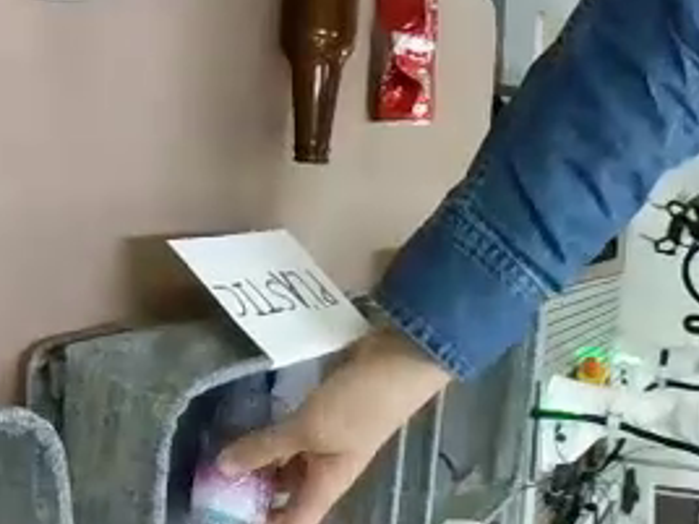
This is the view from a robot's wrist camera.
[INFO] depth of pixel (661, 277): 326.9 cm
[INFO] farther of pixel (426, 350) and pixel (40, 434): Pixel (426, 350)
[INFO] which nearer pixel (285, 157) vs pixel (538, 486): Pixel (285, 157)
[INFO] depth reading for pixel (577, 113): 49.4 cm
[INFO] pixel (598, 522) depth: 249.1 cm
